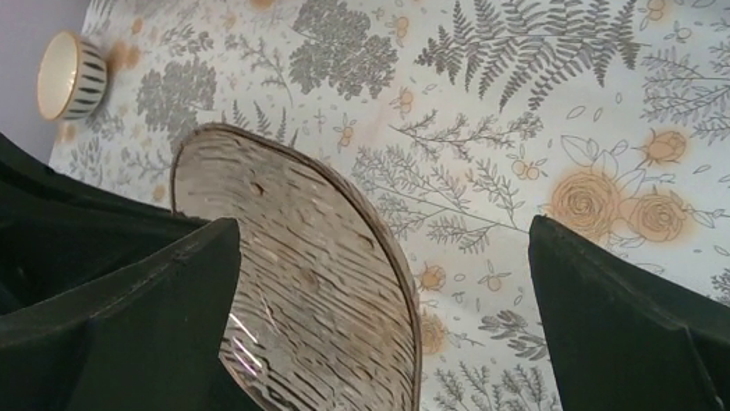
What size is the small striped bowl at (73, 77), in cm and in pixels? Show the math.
True size ≈ 10.4 cm
Edge pixels: (73, 32), (73, 119)
Size in the image = 119 − 32 = 87 px
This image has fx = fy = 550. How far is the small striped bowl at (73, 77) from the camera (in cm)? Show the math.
Distance = focal length × true size ÷ size in the image = 550 × 10.4 ÷ 87 = 65.7 cm
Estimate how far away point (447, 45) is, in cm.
39.7
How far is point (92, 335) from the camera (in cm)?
7.6
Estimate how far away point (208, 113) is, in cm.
56.0
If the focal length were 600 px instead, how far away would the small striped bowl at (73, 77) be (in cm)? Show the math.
Distance = focal length × true size ÷ size in the image = 600 × 10.4 ÷ 87 = 71.7 cm
